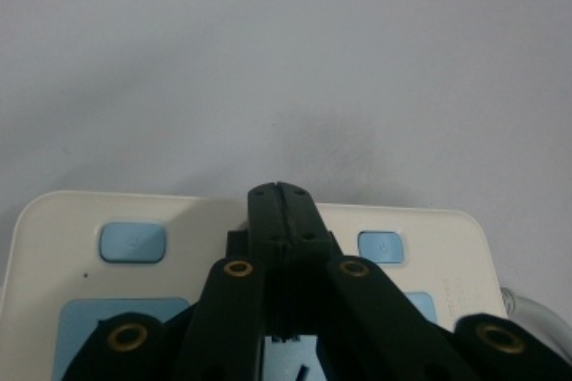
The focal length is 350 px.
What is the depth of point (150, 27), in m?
0.165
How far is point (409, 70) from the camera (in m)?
0.202
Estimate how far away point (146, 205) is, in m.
0.106
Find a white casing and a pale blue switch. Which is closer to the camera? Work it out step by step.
White casing: pixel (445, 269), depth: about 12.9 cm
Pale blue switch: pixel (132, 240), depth: about 10.1 cm
Depths: 10.1 < 12.9
Answer: pale blue switch
